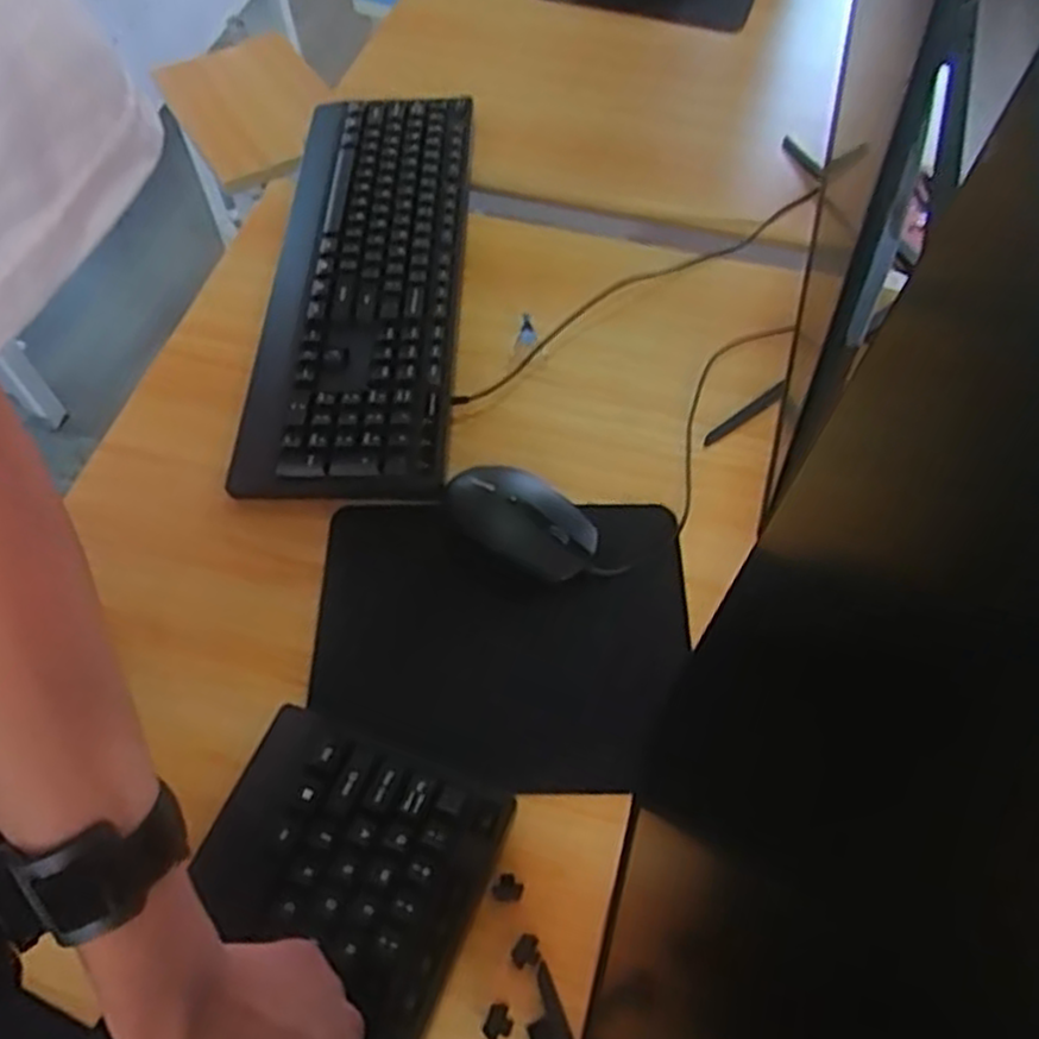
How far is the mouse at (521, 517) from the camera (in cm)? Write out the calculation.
Opposite edges: (453, 476), (591, 568)
Real span ≈ 11.2 cm
Apparent span = √((591 − 453)² + (568 − 476)²) = 166 px
Focal length ≈ 860 px
Depth = focal length × real span / apparent span = 860 × 11.2 / 166 = 58.0 cm
